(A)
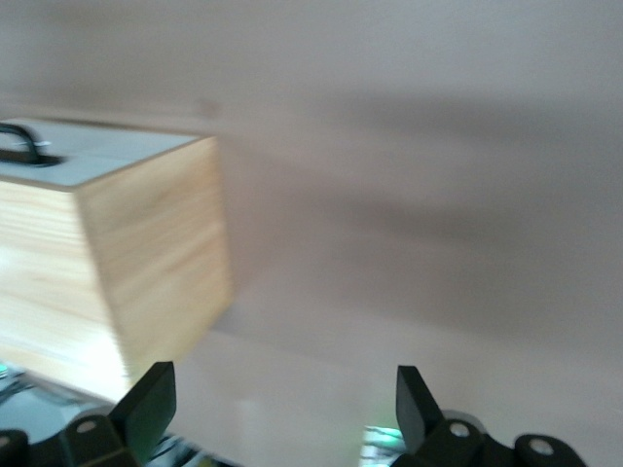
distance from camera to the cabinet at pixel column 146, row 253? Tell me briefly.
Somewhere near 39.7 centimetres.

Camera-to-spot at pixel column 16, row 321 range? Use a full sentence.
The camera is 41.2 centimetres from the spot at pixel column 16, row 321.

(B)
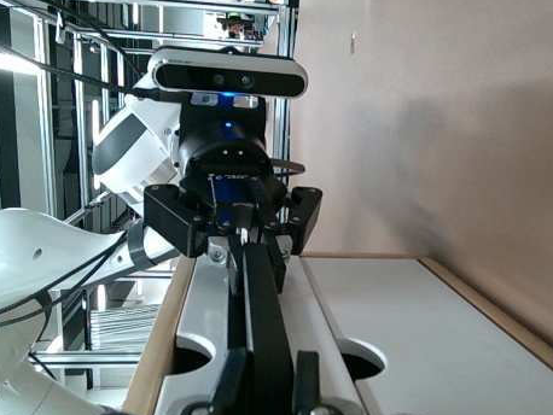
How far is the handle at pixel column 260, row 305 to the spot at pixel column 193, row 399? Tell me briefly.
4.1 centimetres

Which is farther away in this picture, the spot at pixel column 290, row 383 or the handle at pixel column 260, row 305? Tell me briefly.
the handle at pixel column 260, row 305

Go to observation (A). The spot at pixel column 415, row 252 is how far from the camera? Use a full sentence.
The spot at pixel column 415, row 252 sits about 43.4 centimetres away.

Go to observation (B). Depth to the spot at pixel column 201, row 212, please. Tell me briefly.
I'd estimate 29.1 centimetres.

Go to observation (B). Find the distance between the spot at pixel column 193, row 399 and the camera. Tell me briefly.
16.8 centimetres.

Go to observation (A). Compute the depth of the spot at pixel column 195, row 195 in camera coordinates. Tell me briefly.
About 44.7 centimetres from the camera.

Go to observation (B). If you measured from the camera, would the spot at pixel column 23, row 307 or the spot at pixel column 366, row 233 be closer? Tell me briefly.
The spot at pixel column 23, row 307, I think.

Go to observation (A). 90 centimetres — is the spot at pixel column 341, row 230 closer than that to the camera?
Yep

